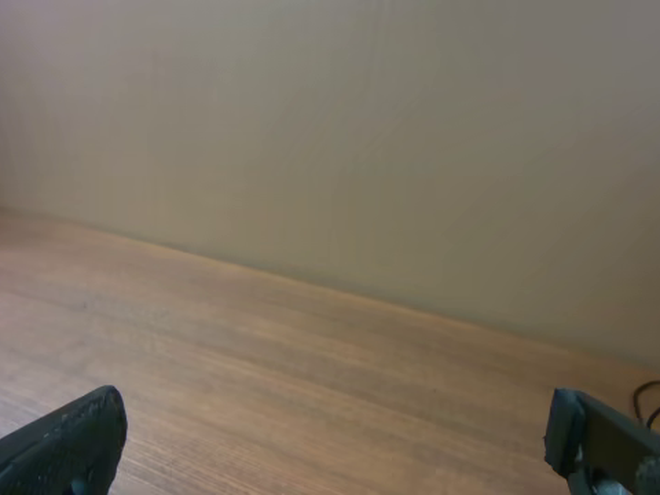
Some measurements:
**dist the surface at [101, 458] to the surface at [587, 79]?
A) 41 cm
B) 60 cm
C) 87 cm
D) 28 cm**
B)

**Given the surface at [101, 458] and the surface at [587, 79], return the one farther from the camera.
A) the surface at [587, 79]
B) the surface at [101, 458]**
A)

**For this image, determine the depth of the surface at [629, 369].
A) 35 cm
B) 22 cm
C) 54 cm**
C)

**Is the surface at [392, 429] more than 100 cm from where the picture was taken?
A) No
B) Yes**
A)

